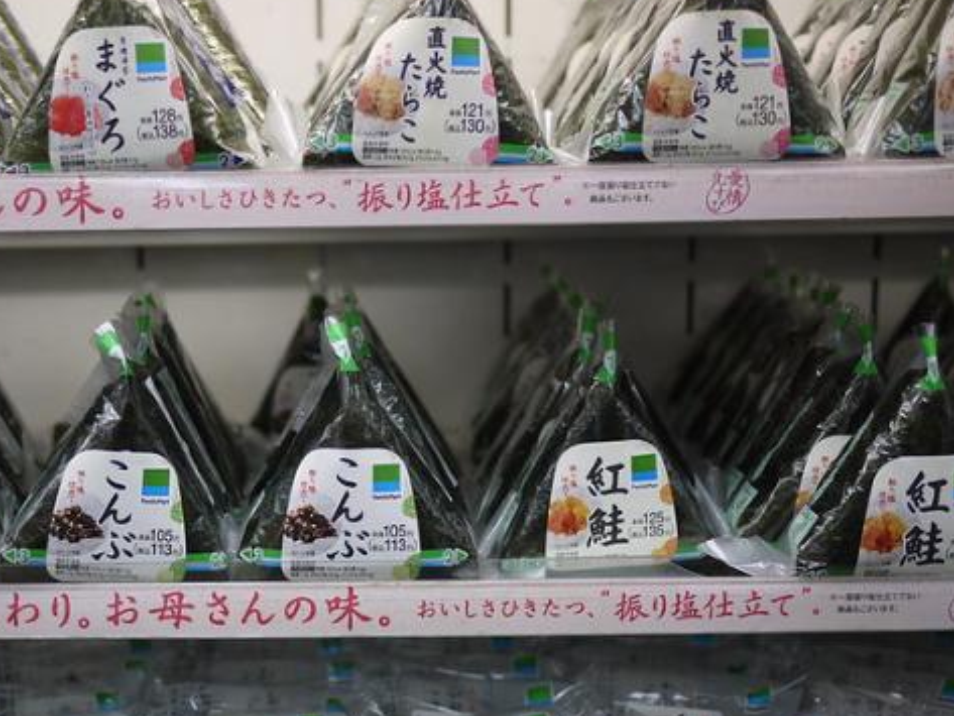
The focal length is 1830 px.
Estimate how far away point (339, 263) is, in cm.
103.5
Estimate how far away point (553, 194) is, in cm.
76.1
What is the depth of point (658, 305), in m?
1.042
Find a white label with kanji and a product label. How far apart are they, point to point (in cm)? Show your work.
White label with kanji: pixel (717, 91), depth: about 78.1 cm
Product label: pixel (426, 97), depth: about 78.4 cm
Gap in the image plane: about 12.4 cm
Depth gap = 78.4 - 78.1 = 0.3 cm
Straight-line distance = sqrt(gap in the image plane^2 + depth gap^2) = sqrt(12.4^2 + 0.3^2) = 12.4 cm
